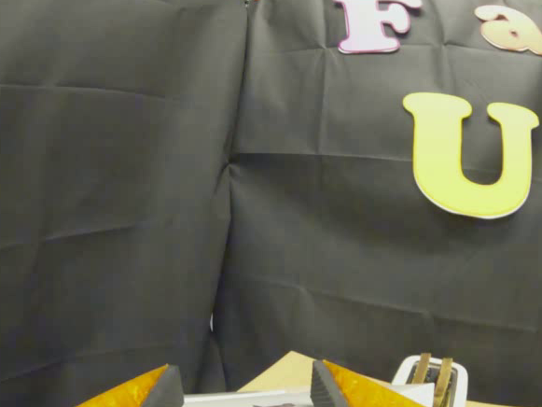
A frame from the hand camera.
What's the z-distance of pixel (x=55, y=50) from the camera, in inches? roughly 19.5 inches
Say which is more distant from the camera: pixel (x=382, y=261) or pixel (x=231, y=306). pixel (x=231, y=306)
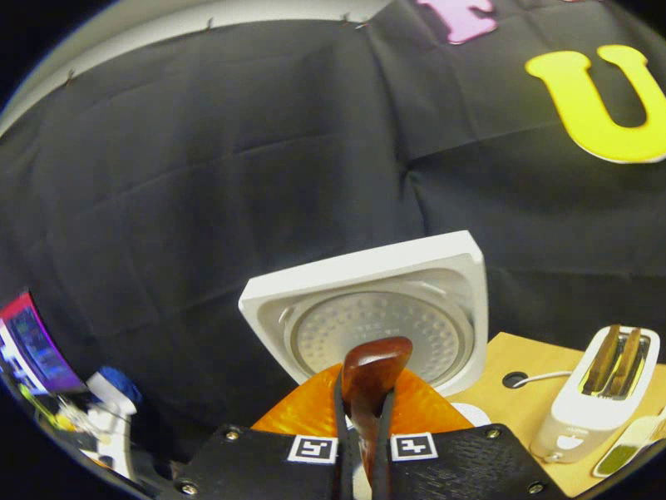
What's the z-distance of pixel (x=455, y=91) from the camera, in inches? roughly 19.1 inches
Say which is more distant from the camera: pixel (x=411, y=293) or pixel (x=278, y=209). pixel (x=278, y=209)
